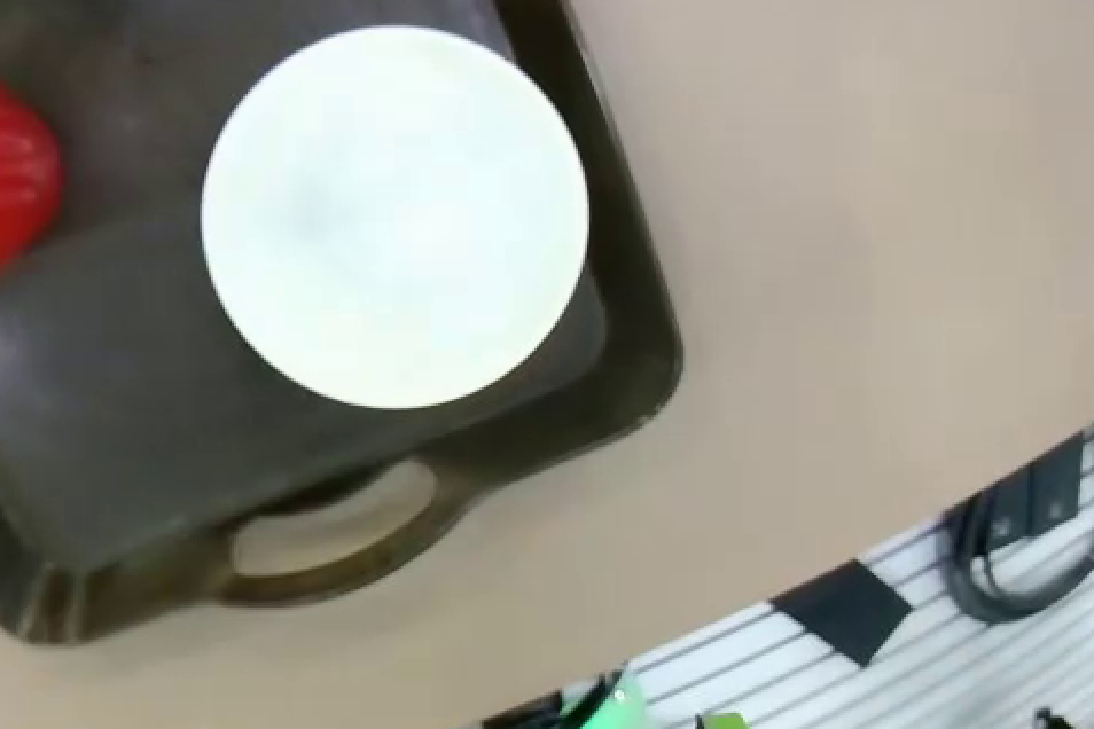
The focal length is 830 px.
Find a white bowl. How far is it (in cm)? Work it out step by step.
Location: (397, 196)
Endpoints: (202, 216), (588, 216)
Size in pixels = 588 - 202 = 386 px
Real size: about 11.2 cm
Depth = focal length * real size / size in pixels = 830 * 11.2 / 386 = 24.1 cm
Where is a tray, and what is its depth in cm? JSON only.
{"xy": [92, 434], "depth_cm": 30.0}
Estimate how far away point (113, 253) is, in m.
0.278
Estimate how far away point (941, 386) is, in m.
0.327
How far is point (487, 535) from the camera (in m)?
0.330
